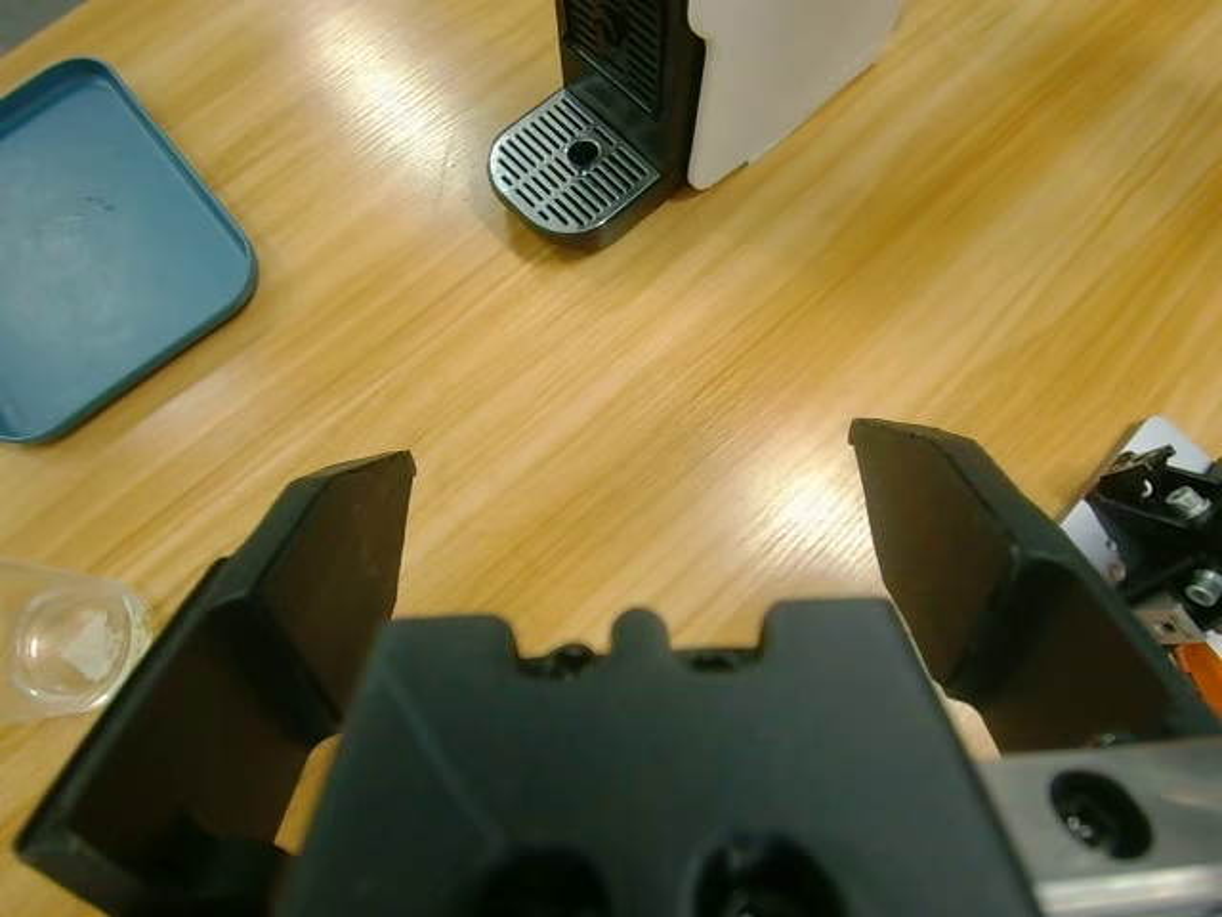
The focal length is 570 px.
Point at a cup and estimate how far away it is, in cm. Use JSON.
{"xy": [69, 639], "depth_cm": 27.2}
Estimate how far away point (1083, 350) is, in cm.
32.8
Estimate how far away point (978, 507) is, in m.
0.079
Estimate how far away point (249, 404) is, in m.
0.305
